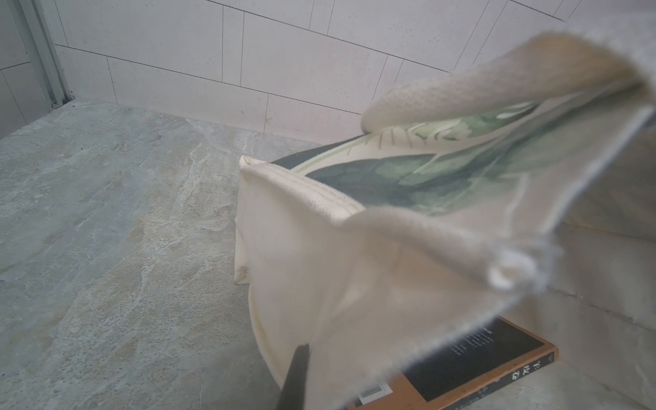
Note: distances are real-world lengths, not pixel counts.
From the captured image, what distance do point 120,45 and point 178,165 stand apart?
289mm

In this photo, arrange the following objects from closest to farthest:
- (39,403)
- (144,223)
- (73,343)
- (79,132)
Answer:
(39,403), (73,343), (144,223), (79,132)

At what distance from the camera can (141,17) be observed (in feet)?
1.43

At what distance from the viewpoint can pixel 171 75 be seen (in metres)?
0.49

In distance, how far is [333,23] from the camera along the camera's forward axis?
491mm

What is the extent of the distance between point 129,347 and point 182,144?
32.3 cm

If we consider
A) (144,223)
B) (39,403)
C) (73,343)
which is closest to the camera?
(39,403)

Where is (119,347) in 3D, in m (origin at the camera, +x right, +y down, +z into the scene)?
(-0.165, 0.106, 0.181)

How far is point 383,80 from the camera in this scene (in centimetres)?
56.1

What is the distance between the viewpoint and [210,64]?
0.49 m

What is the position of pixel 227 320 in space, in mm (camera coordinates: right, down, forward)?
(-93, 101, 221)

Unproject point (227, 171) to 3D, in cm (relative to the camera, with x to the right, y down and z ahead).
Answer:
(-16.3, -5.0, 38.8)

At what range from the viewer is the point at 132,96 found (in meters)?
0.48

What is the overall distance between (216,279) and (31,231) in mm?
189

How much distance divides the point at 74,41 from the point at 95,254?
17.43 inches

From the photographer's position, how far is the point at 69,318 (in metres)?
0.18

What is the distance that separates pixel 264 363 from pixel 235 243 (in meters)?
0.13

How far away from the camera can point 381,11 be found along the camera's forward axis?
49.1 centimetres

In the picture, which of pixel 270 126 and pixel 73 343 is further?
pixel 270 126

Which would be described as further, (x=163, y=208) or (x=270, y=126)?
(x=270, y=126)

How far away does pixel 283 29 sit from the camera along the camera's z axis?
0.48 m

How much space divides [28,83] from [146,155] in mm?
234

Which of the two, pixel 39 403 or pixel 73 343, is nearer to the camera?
pixel 39 403
